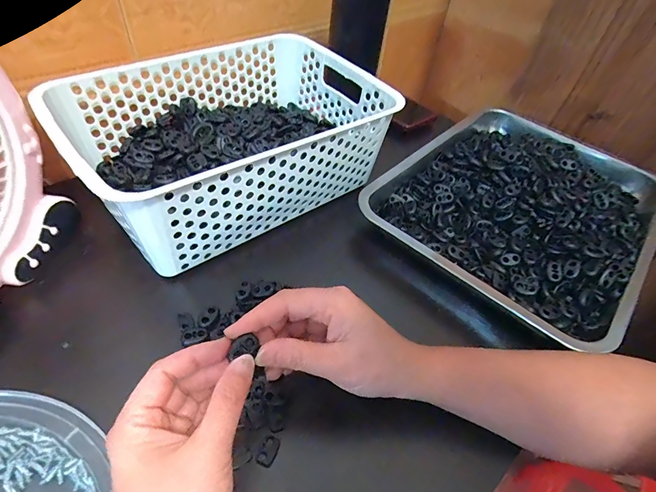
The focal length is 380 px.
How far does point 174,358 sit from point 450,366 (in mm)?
184

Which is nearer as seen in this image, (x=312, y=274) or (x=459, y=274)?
(x=459, y=274)

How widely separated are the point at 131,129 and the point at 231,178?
0.215 m

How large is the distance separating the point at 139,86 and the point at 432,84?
0.813 m

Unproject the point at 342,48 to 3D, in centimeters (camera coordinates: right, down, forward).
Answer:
(2.1, -28.1, 54.0)

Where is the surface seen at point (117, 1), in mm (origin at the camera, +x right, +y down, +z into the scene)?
(-231, -268, 416)

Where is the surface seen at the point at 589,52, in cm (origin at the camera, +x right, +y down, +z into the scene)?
(38.5, -28.4, 55.5)

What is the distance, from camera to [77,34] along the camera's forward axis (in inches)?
15.95

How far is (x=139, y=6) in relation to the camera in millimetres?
432

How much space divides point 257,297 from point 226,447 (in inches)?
6.07

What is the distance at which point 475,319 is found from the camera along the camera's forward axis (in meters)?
0.371

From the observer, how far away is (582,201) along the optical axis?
460 millimetres

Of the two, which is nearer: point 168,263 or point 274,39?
point 168,263

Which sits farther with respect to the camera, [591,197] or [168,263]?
[591,197]

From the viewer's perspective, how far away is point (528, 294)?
371mm

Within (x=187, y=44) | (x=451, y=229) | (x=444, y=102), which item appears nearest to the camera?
(x=451, y=229)

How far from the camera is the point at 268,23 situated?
570 mm

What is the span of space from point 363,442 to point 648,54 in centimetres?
69.0

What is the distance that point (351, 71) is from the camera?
1.540ft

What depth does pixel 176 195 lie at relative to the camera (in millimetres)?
292

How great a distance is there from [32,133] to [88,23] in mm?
153

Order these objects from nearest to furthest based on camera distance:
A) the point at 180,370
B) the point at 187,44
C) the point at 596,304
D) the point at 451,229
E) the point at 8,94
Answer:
the point at 180,370 < the point at 8,94 < the point at 596,304 < the point at 451,229 < the point at 187,44

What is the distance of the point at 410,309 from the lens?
404mm
